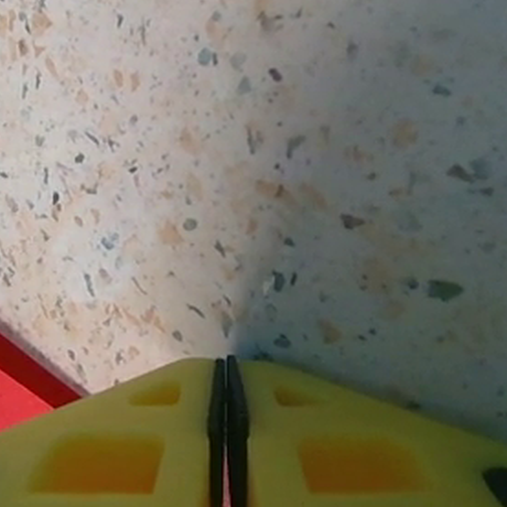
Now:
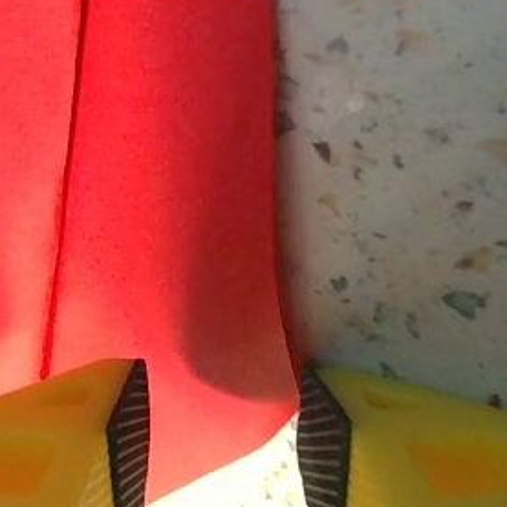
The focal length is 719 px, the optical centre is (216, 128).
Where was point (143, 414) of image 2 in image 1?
on the gripper
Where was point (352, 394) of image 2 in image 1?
on the gripper
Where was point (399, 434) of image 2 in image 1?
on the gripper
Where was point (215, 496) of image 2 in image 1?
out of view
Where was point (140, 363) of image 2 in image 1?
on the gripper
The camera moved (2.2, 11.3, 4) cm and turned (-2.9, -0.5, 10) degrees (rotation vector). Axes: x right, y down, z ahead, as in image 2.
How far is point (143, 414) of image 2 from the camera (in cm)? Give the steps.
Match in image 1: it moves with the camera, so can't triangulate
Depth ~ 8.8 cm
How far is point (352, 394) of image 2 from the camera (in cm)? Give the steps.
Match in image 1: it moves with the camera, so can't triangulate
Depth ~ 7.7 cm
